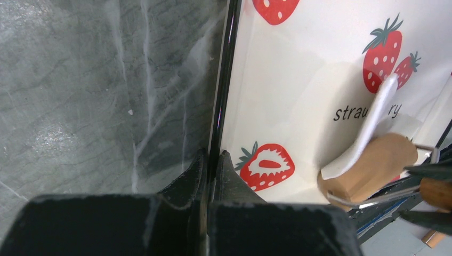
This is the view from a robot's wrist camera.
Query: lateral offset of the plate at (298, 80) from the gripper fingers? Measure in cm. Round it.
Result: I'd say 6 centimetres right.
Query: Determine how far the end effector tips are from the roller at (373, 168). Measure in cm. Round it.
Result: Close to 16 centimetres.
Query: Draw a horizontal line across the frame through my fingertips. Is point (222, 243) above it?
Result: No.
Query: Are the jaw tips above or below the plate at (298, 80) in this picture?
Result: In the picture, the jaw tips are below the plate at (298, 80).
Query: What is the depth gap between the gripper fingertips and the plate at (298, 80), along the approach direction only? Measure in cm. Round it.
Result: 5 centimetres more.
